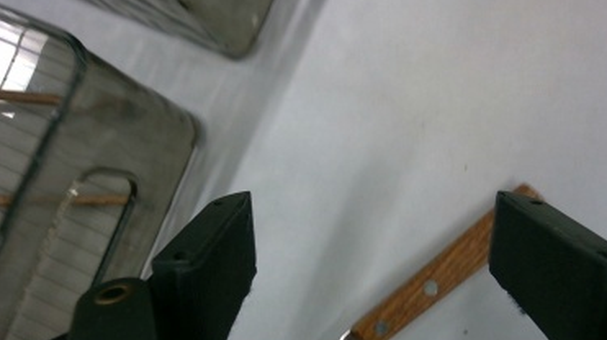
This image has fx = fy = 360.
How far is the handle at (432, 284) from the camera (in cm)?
14.4
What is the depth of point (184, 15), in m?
0.14
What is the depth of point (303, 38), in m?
0.17
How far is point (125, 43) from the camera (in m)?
0.18
